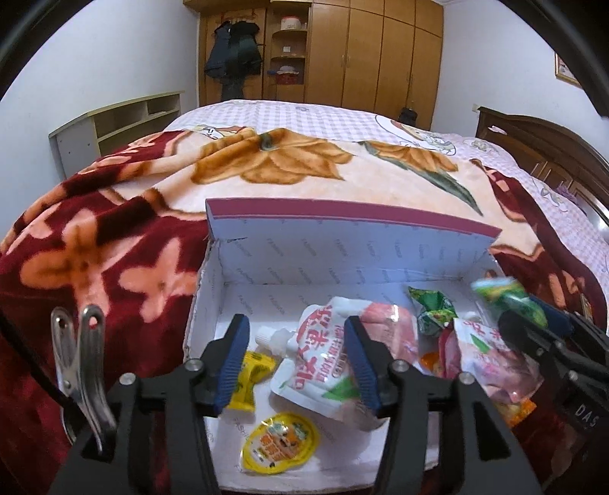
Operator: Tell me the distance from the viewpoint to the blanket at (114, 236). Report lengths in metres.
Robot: 0.218
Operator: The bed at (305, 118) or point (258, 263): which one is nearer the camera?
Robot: point (258, 263)
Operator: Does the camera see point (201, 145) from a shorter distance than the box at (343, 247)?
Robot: no
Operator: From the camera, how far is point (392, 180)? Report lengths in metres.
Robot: 0.410
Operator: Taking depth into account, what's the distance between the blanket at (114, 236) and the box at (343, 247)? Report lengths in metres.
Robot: 0.258
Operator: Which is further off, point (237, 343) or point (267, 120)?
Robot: point (267, 120)
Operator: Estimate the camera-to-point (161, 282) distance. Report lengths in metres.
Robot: 0.204
